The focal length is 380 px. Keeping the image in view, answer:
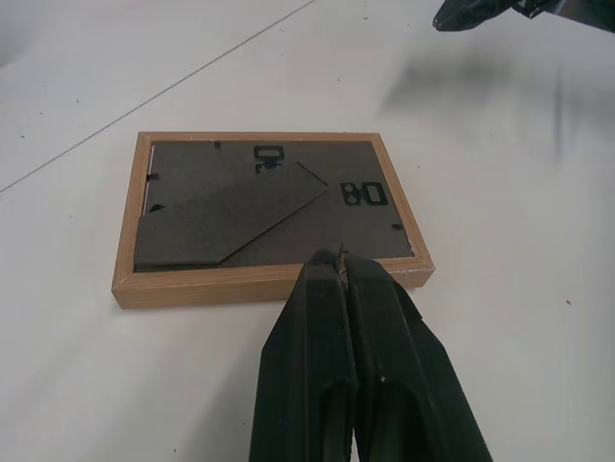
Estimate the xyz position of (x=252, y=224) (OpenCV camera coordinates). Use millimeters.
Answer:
(-29, -4, 199)

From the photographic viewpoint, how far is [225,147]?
0.238 meters

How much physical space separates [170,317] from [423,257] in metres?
0.138

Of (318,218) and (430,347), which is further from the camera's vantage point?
(318,218)

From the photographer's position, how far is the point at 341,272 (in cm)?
8.0

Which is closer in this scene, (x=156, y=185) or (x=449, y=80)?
(x=156, y=185)

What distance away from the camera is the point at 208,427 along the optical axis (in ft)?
0.548

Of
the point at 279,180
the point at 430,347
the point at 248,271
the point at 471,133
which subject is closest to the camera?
the point at 430,347

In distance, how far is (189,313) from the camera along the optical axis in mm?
197

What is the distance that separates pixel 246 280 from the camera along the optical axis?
0.181 metres

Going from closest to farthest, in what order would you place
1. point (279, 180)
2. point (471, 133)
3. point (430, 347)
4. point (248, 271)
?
point (430, 347), point (248, 271), point (279, 180), point (471, 133)

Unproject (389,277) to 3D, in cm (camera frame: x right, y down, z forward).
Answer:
(1.7, 0.9, 7.8)

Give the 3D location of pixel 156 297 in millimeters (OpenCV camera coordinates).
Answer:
(-73, 31, 181)

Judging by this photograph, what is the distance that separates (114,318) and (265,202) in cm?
9.8

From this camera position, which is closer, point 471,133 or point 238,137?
point 238,137

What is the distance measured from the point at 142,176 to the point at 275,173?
0.247 ft

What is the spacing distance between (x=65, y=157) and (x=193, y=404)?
189 mm

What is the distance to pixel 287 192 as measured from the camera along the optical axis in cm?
21.7

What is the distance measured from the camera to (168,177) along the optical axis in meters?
0.217

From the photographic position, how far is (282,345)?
0.065 metres

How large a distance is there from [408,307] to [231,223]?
0.139m

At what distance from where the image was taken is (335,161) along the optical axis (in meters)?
0.243
